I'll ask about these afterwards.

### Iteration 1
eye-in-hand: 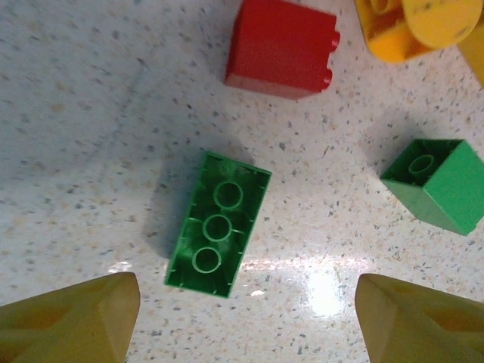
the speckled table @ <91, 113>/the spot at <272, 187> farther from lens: The spot at <272, 187>
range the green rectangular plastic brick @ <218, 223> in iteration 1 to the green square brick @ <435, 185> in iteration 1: 10.5 centimeters

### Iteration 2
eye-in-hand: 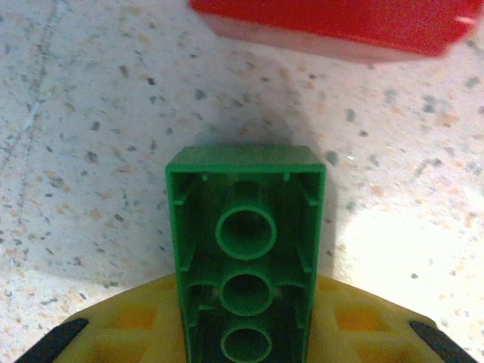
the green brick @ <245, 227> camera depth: 7.8 centimeters

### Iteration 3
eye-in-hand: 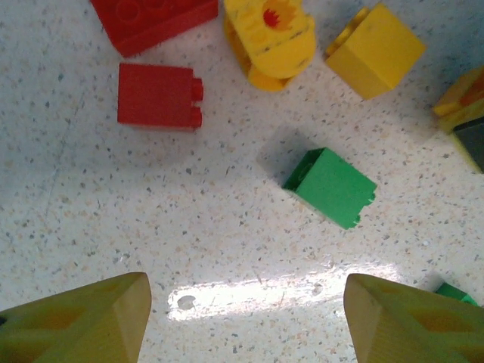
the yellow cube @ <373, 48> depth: 16.3 centimeters
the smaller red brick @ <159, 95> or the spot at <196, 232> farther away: The spot at <196, 232>
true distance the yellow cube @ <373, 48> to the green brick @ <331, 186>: 8.1 centimeters

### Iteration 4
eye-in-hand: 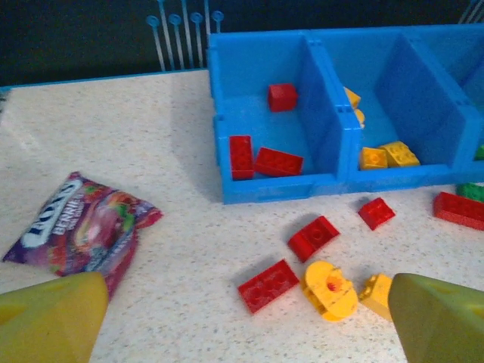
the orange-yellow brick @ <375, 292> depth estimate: 31.3 centimeters
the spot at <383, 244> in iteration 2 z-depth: 8.8 centimeters

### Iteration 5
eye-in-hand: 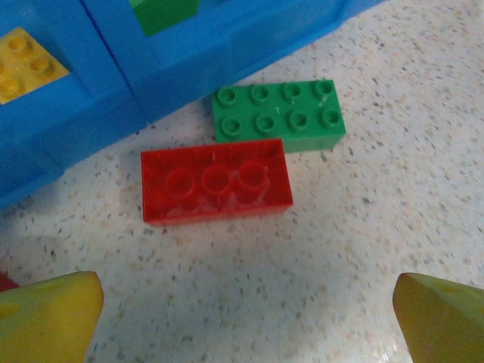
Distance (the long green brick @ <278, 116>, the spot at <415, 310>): 9.7 centimeters

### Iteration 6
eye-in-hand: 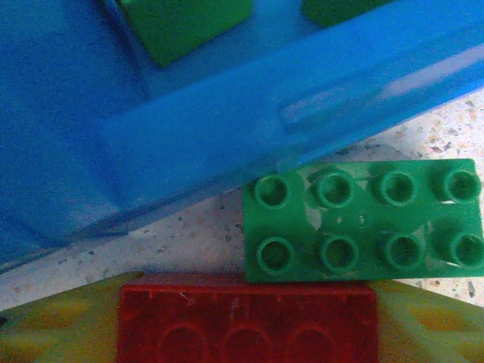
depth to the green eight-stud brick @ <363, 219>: 7.8 centimeters
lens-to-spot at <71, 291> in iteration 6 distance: 7.7 centimeters
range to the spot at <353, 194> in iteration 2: 8.3 centimeters
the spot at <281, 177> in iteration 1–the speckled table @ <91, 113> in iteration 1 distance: 9.9 centimeters
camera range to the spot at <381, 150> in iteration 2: 7.8 centimeters
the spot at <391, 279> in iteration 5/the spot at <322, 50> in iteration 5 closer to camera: The spot at <391, 279> in iteration 5
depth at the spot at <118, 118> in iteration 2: 7.9 centimeters
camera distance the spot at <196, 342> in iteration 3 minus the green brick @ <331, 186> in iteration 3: 3.1 centimeters
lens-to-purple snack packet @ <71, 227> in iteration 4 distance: 34.1 centimeters
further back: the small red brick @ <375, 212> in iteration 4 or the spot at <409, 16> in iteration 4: The spot at <409, 16> in iteration 4
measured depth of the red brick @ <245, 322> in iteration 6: 7.0 centimeters
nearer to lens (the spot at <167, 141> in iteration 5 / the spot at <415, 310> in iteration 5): The spot at <415, 310> in iteration 5
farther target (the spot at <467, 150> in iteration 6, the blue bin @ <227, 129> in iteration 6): The spot at <467, 150> in iteration 6
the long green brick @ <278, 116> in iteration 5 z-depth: 14.4 centimeters
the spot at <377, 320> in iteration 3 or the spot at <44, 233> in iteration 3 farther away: The spot at <44, 233> in iteration 3
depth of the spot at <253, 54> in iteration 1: 11.6 centimeters
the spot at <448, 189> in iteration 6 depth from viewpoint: 7.5 centimeters
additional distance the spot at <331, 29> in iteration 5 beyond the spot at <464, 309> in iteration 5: 8.7 centimeters
